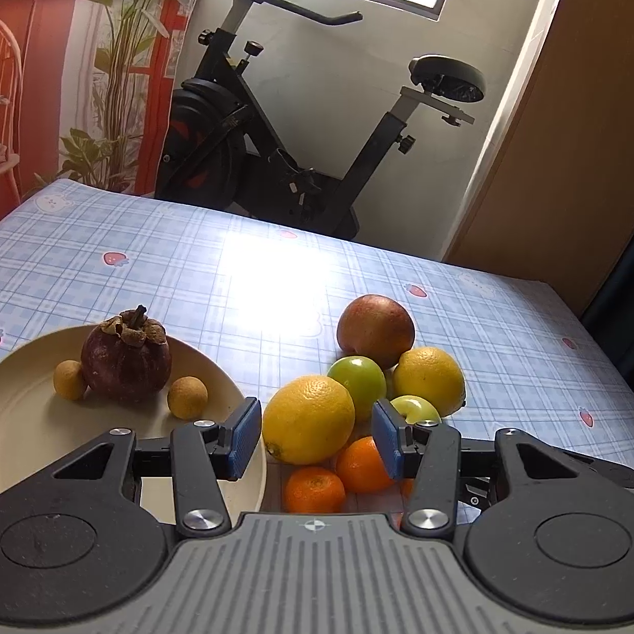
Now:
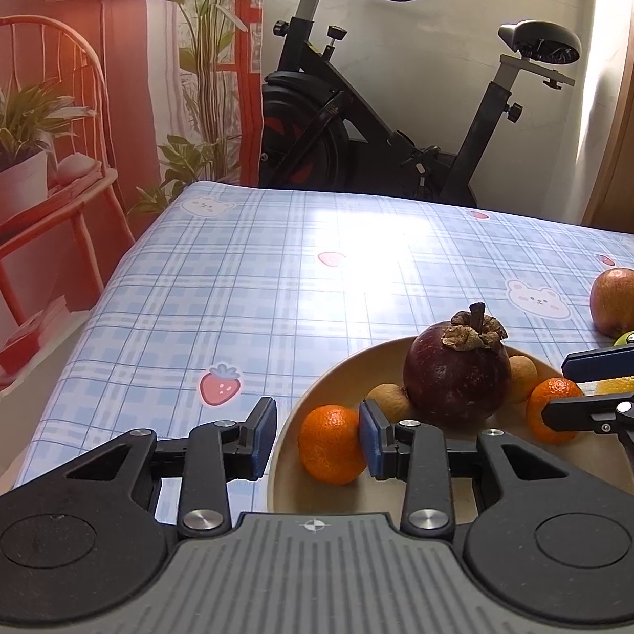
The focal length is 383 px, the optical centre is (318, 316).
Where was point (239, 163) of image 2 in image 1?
[137, 162]
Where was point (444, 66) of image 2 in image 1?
[357, 92]
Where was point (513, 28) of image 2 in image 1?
[416, 61]
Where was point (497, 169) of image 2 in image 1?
[391, 199]
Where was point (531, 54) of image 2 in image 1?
[434, 89]
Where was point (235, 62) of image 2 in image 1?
[149, 65]
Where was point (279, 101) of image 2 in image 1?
[189, 107]
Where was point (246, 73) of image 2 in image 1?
[159, 78]
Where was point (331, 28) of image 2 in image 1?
[249, 44]
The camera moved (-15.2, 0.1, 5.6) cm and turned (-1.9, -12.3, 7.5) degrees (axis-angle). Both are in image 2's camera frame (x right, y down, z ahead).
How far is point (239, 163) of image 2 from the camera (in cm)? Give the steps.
In image 1: (137, 162)
Lens distortion: too large to triangulate
Depth by eye: about 100.8 cm
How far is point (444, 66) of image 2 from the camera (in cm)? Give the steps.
In image 1: (357, 92)
Lens distortion: too large to triangulate
Depth by eye: about 104.7 cm
